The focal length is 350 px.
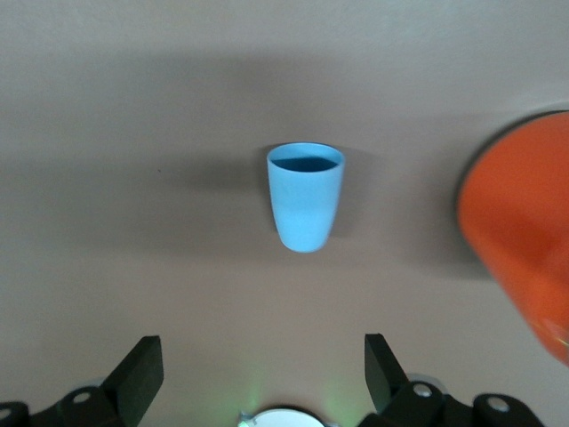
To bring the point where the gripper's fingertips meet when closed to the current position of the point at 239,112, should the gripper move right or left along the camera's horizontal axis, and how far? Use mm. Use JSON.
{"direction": "left", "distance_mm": 40}

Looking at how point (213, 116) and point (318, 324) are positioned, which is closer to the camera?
point (213, 116)

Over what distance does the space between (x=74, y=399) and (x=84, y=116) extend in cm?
37.8

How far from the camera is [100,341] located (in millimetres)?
583

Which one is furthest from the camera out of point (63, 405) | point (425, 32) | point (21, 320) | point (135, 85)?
point (21, 320)

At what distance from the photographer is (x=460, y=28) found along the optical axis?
1.026 feet

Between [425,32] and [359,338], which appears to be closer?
[425,32]

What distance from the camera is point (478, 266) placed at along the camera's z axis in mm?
430

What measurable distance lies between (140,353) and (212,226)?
1.053 feet

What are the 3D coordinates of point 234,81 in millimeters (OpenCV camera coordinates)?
(-55, -139, 358)

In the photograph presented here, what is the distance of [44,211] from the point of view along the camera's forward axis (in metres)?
0.465

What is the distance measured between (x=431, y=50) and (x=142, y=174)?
0.347 m

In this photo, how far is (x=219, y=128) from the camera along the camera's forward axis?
384 mm

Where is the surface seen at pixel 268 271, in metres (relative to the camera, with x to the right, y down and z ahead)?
(-0.026, 0.078, 0.471)

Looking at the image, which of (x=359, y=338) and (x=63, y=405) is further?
(x=359, y=338)

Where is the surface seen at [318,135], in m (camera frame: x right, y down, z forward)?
(0.035, -0.086, 0.375)

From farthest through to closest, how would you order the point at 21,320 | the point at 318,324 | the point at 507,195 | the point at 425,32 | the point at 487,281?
1. the point at 21,320
2. the point at 318,324
3. the point at 487,281
4. the point at 425,32
5. the point at 507,195

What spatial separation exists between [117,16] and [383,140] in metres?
0.299

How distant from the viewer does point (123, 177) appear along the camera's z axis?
1.401ft

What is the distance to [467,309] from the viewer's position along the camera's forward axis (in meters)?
0.463

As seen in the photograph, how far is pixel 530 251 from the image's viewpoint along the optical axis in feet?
0.822

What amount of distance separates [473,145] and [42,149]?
50.3 centimetres

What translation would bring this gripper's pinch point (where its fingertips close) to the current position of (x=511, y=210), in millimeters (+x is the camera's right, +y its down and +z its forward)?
(197, -63, 119)

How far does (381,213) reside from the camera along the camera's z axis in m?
0.410

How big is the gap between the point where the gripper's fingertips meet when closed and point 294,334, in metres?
0.379

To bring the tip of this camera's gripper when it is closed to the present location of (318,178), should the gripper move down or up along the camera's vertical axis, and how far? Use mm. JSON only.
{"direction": "up", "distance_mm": 95}

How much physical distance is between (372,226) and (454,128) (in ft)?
0.462
